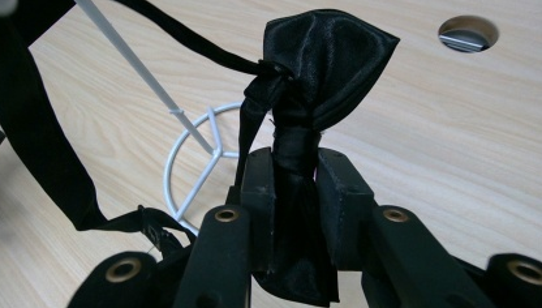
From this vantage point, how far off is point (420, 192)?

The range from the camera to point (420, 192) is 21.7cm.

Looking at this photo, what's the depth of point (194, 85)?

The distance from the camera to point (194, 85) is 32.2cm.

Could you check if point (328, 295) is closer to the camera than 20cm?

Yes.

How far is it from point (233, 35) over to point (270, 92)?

Straight-line distance, point (233, 35) to point (270, 92): 28.4cm.

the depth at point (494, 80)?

Measured from the camera, point (494, 80) is 24.4cm away.

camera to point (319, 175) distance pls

From the lens, point (319, 175) is about 9.6cm away.

